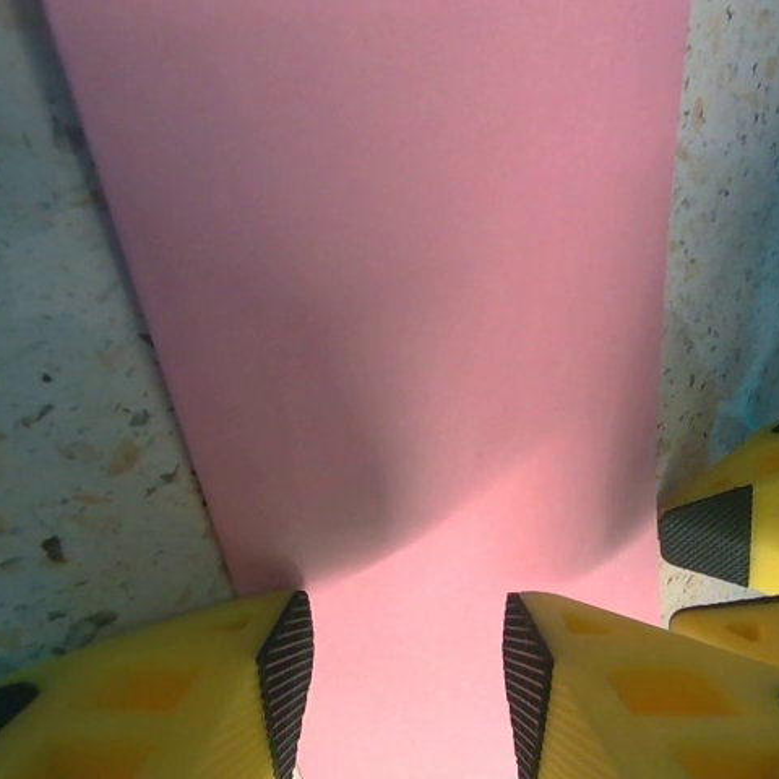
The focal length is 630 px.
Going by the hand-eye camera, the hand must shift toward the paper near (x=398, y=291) up.
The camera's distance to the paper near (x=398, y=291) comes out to 0.085 m.
